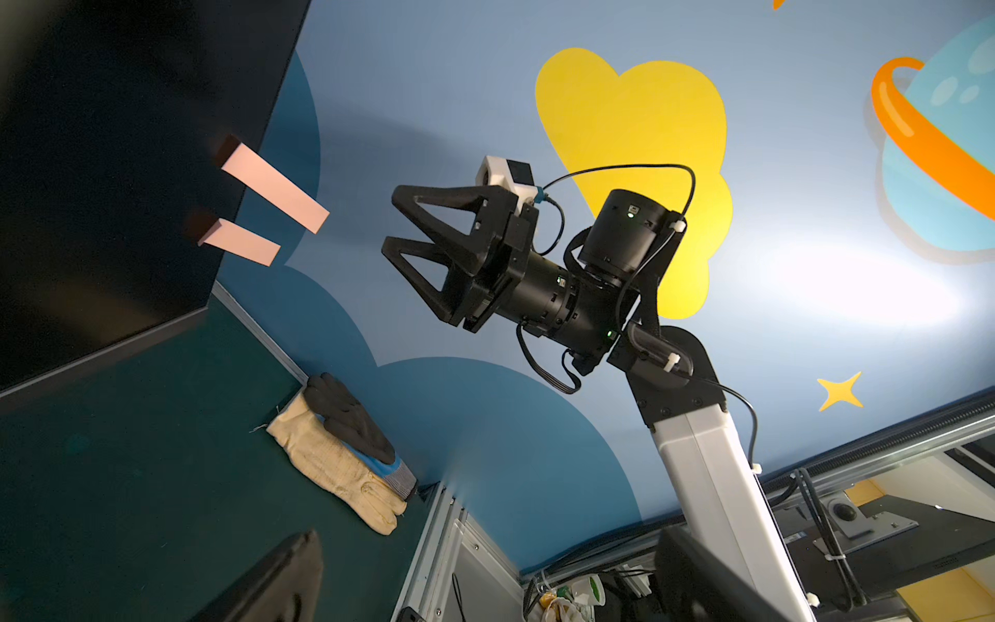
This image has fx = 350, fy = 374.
So how long's the black glove at (350, 424)?
I'd say 17.0cm.
Of the pale pink paper sticky note at (226, 236) and the beige fabric glove at (323, 458), which has the smaller depth?
The pale pink paper sticky note is nearer the lens.
Tell me the distance between the pale pink paper sticky note at (226, 236) and the black glove at (350, 424).
Straight line: 37.8cm.
